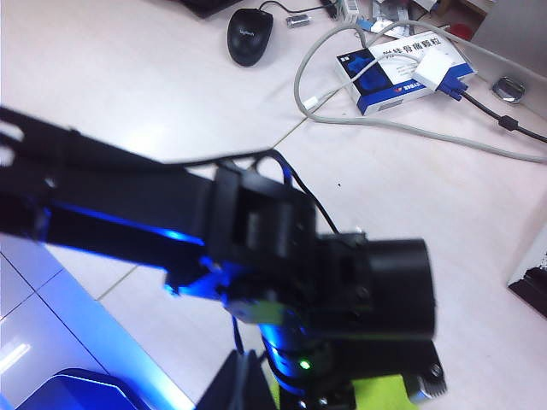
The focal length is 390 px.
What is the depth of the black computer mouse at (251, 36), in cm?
56.5
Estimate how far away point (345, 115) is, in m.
0.547
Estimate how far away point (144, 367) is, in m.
1.080
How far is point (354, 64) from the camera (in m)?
0.561
